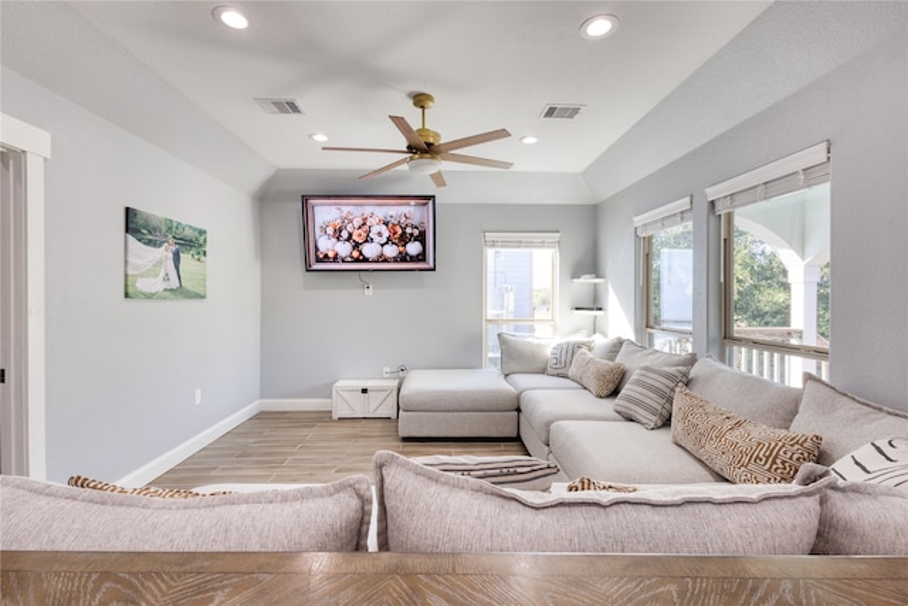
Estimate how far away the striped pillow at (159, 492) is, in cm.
86.9
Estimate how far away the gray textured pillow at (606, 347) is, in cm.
372.4
